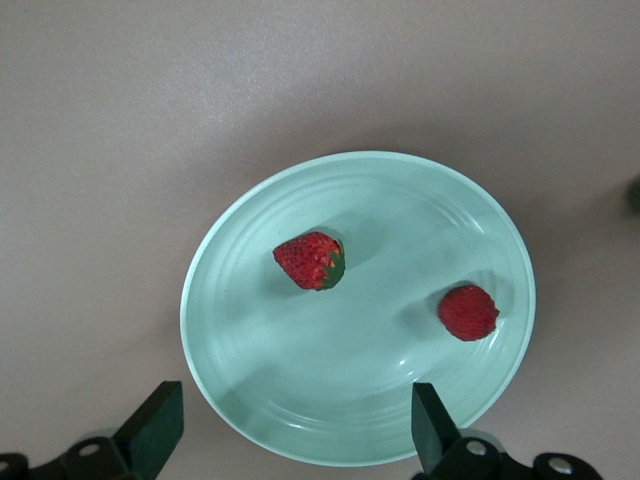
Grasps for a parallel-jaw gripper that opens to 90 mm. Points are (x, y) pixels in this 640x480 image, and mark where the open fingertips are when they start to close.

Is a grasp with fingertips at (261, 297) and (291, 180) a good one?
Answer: No

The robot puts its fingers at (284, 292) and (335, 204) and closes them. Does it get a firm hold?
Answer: Yes

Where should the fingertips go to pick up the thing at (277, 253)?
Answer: [[300, 290], [319, 208]]

